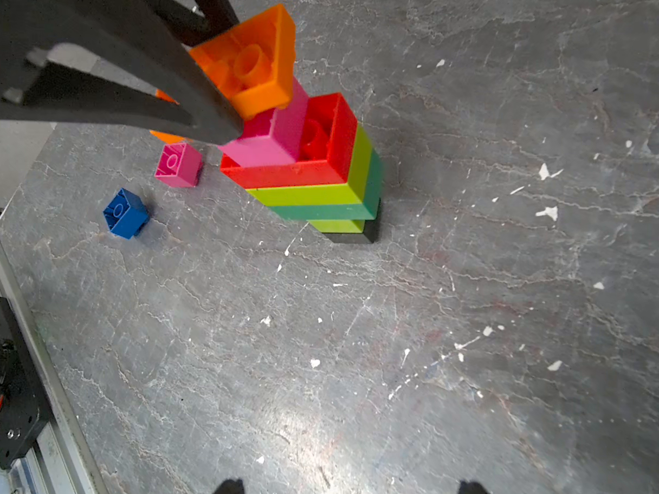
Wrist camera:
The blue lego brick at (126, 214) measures four centimetres across.
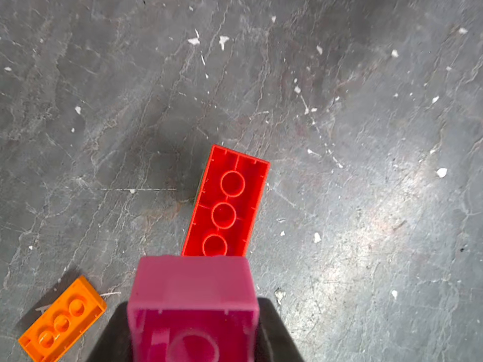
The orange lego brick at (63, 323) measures three centimetres across.
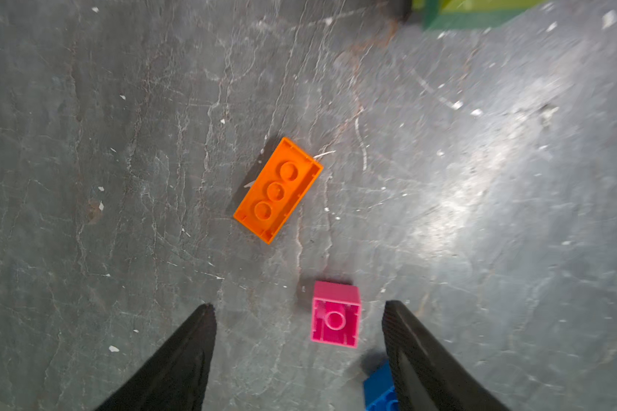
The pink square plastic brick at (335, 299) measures three centimetres across.
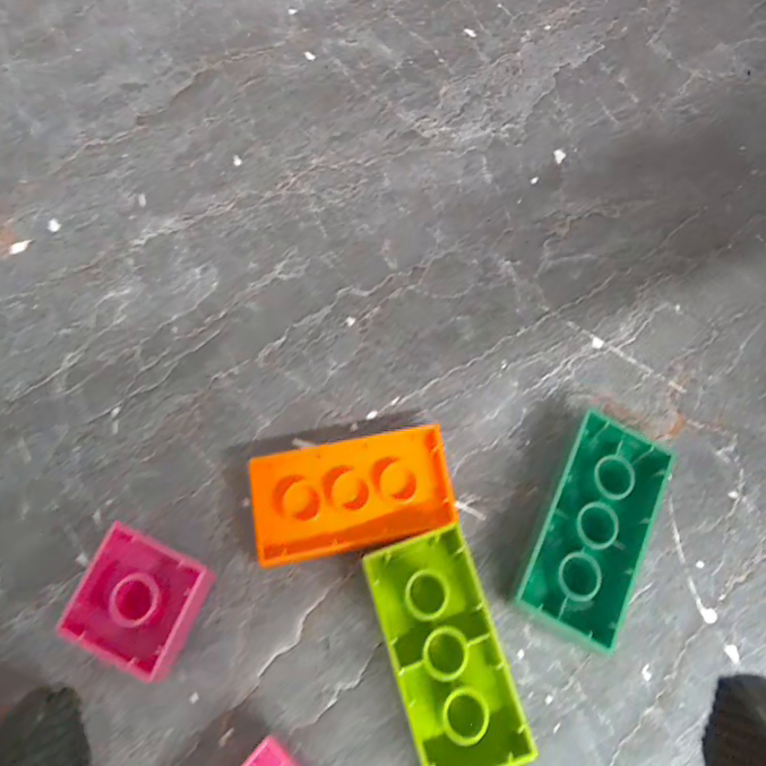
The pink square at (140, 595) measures four centimetres across.
